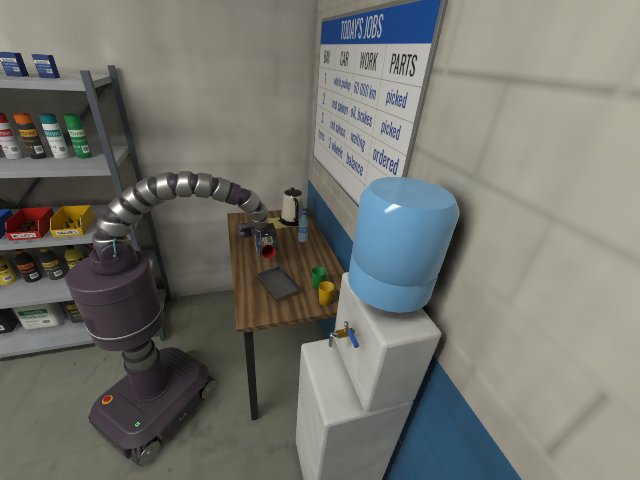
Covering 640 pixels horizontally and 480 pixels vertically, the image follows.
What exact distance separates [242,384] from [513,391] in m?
1.636

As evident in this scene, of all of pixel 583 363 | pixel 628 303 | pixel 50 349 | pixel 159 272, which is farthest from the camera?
pixel 159 272

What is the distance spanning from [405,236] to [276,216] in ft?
5.124

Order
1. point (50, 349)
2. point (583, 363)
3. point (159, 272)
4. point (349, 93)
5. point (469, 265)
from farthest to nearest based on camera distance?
1. point (159, 272)
2. point (50, 349)
3. point (349, 93)
4. point (469, 265)
5. point (583, 363)

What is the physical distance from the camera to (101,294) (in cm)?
113.8

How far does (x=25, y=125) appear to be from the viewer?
145.9 cm

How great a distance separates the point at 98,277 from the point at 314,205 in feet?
4.546

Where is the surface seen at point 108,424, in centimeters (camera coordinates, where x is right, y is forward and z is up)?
(-105.5, 150.5, -92.0)

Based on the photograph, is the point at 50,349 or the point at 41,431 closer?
the point at 41,431

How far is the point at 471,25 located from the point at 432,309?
0.787m

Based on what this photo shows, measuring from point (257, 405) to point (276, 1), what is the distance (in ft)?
7.427

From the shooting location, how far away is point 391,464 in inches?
54.18

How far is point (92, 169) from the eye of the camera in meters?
1.479

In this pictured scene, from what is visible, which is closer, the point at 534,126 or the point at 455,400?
the point at 534,126

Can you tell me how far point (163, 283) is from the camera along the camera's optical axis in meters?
2.379

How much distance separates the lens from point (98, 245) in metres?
1.155

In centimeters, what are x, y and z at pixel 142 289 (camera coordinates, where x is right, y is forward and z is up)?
(-73.4, 124.8, -20.5)

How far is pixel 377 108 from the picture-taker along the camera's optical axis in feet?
3.874

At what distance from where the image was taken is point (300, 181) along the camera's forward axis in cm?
231.2

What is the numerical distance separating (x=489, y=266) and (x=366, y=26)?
1053 mm

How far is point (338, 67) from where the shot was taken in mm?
1519

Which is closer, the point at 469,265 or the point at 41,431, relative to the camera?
the point at 469,265

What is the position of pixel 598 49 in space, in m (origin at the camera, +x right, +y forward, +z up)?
(0.457, 0.495, 0.312)
